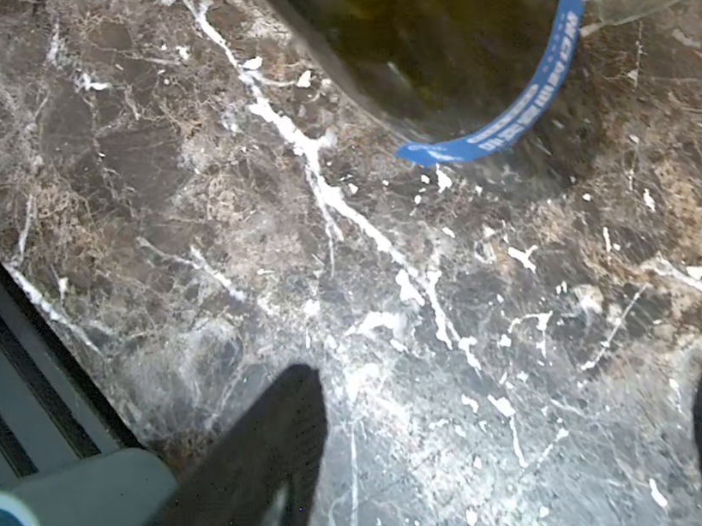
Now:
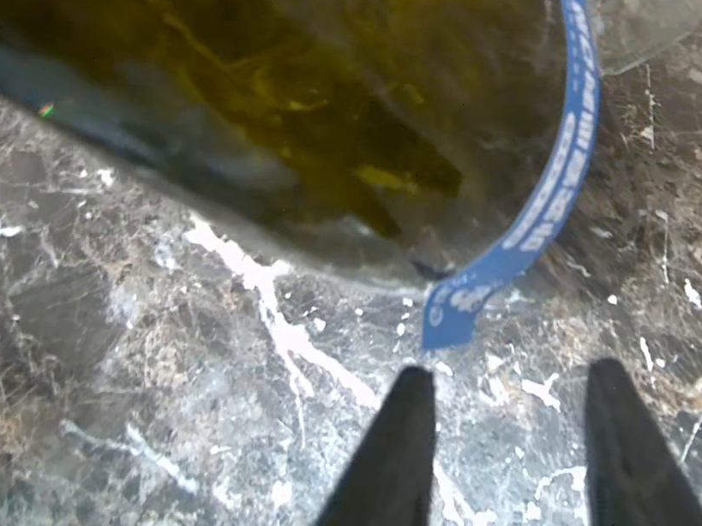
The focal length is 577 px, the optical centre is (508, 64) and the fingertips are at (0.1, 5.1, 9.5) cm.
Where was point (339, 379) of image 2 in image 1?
[365, 230]
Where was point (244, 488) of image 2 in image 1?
[282, 302]
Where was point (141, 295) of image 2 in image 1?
[208, 149]
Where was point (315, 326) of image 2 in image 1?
[349, 189]
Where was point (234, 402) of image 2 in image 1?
[279, 238]
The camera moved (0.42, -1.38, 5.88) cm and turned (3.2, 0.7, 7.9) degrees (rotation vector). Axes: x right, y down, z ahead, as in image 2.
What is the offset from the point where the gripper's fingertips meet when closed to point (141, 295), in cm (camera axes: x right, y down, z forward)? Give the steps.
Same point in image 1: (208, 149)
Lens distortion: small
Corrected for the turn = (208, 149) rotated by (-3.2, -0.7, -7.9) degrees = (212, 225)
Disparity in x = 212 - 141 = 71 px
Pixels from centre = 212 - 508 = -296 px
Depth = (focal length × move right - pixels from centre × move ahead) / disparity = (577 × 0.42 - (-296) × 5.88) / 71 = (242.34 - (-1740.48)) / 71 = 1982.82 / 71 = 27.9 cm
Right of the camera ≈ -17.8 cm
Down from the camera ≈ 10.4 cm
Offset = (right, down, depth) - fingertips = (-17.8, 10.4, 27.9) - (0.1, 5.1, 9.5) = (-17.9, 5.3, 18.4) cm
If I closed now, would that point be between the fingertips? no
